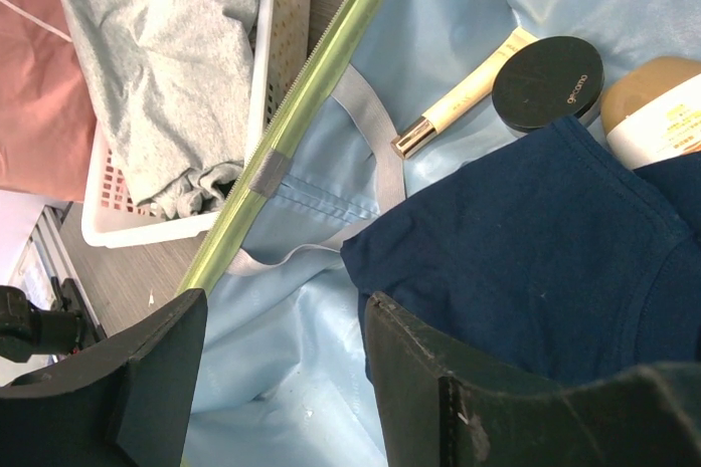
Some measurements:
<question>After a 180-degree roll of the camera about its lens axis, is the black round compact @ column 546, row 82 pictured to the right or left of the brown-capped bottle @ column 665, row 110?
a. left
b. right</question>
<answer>b.</answer>
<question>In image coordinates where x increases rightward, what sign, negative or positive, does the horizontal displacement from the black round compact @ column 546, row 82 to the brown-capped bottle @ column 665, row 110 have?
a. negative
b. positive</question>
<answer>b.</answer>
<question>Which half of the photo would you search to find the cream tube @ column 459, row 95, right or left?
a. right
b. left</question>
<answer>a.</answer>
